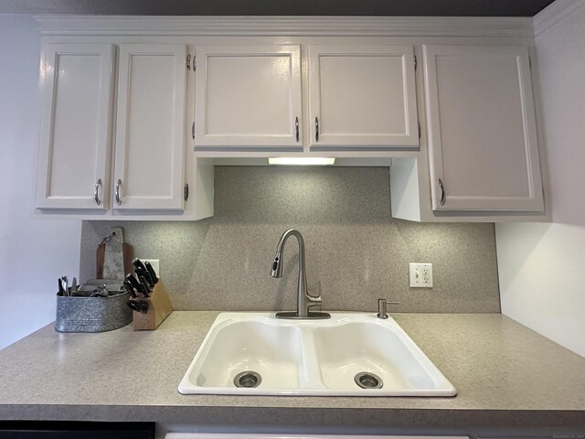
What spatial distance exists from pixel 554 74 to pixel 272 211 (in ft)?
4.40

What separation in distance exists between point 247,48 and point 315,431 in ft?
4.61

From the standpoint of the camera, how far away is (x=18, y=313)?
4.39 feet

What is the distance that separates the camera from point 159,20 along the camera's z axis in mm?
1106

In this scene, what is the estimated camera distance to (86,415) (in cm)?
66

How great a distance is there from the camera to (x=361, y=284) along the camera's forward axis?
4.37 ft

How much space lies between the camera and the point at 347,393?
695mm

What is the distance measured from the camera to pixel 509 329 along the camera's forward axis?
1.12 m

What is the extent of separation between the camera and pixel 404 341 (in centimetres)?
101

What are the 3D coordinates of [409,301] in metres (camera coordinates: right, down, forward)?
(0.62, 0.43, 1.32)

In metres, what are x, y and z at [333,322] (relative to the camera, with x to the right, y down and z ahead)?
(0.19, 0.49, 1.19)

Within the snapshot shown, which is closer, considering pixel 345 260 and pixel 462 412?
pixel 462 412

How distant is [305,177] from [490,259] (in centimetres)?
106

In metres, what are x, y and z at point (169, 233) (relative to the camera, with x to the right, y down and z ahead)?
(-0.66, 0.08, 1.35)

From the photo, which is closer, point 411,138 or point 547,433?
point 547,433

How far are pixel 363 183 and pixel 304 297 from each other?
2.22 feet

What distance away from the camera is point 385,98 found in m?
1.08

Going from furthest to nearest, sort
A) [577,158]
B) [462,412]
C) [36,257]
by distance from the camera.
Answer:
[36,257], [577,158], [462,412]

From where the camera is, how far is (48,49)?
3.61 ft

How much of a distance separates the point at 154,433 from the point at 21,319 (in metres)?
1.26

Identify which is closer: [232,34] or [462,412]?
[462,412]

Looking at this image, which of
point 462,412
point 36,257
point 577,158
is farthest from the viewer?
point 36,257

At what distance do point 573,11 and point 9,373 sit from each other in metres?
2.33
